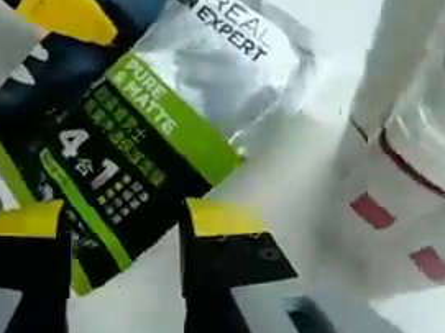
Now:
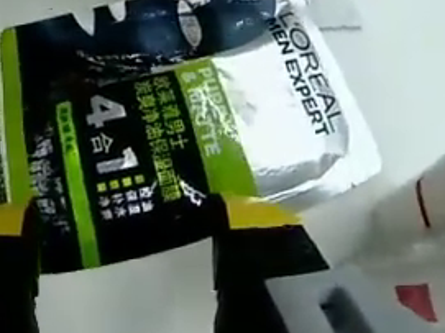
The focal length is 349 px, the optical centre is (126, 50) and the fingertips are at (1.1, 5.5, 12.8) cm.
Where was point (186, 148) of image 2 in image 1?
[147, 136]
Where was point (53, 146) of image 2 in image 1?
[52, 187]
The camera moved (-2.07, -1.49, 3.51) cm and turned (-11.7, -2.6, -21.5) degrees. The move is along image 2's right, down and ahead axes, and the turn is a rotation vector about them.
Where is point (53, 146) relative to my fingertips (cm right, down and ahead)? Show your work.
Match in image 1: (52, 187)
Lens distortion: too large to triangulate
Depth: about 13.9 cm
Right of the camera: about -3.0 cm
Down from the camera: about 4.0 cm
From the fingertips = (right, down, depth) - fingertips = (-3.0, 4.0, 13.9) - (1.1, 5.5, 12.8) = (-4.1, -1.5, 1.1) cm
Would closing now pinch that exact spot? maybe
